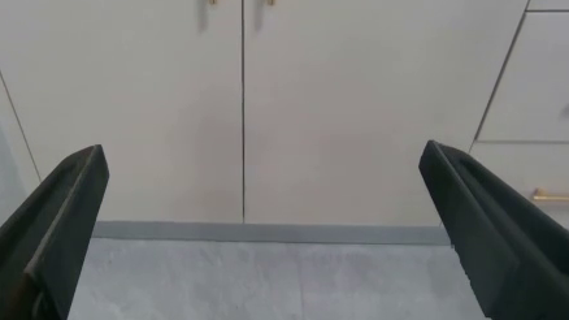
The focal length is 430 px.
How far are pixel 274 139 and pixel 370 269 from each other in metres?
0.414

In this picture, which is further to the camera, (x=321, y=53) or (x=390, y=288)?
(x=390, y=288)

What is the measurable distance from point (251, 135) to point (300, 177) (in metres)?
0.140

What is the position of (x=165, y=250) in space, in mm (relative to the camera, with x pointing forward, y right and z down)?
(989, -286, 216)

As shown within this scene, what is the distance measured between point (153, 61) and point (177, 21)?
78 mm

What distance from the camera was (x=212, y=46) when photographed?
25.91 inches

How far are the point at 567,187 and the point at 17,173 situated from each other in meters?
1.081

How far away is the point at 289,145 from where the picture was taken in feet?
2.587

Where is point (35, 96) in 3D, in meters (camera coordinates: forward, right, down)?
(0.684, -0.424, -0.109)

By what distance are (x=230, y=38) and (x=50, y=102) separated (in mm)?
333

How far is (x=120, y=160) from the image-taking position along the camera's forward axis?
0.782m

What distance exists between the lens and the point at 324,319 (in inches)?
35.10

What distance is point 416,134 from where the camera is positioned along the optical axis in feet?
2.603

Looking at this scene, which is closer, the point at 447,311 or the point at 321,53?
the point at 321,53

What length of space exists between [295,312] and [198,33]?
59.7cm

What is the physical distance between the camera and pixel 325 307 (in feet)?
2.992

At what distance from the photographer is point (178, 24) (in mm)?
631

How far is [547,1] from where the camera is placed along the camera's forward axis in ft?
2.170

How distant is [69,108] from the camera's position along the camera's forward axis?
703 mm

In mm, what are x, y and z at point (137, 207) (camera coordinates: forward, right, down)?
(861, -310, 99)

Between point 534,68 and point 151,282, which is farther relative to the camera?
point 151,282
